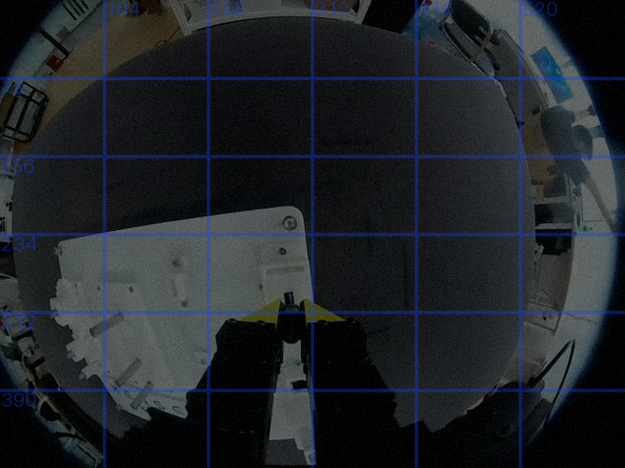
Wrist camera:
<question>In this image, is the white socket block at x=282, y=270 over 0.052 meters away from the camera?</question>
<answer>Yes</answer>
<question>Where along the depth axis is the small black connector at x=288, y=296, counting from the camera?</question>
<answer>0.117 meters</answer>
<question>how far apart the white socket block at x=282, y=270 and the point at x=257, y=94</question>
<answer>0.140 meters</answer>
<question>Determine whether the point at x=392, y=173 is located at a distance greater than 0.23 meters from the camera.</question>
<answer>No</answer>
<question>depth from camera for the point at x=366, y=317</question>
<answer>0.154 meters</answer>
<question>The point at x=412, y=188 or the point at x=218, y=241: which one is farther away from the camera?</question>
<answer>The point at x=412, y=188</answer>
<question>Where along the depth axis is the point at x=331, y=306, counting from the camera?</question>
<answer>0.151 meters</answer>
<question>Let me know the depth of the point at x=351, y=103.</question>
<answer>0.150 meters</answer>
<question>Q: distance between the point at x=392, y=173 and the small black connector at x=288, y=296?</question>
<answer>0.125 meters</answer>
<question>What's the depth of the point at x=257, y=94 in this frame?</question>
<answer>0.142 meters</answer>
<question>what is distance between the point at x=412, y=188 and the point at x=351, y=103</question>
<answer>0.090 meters</answer>
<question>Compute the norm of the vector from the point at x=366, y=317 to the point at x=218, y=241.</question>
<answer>0.130 meters</answer>
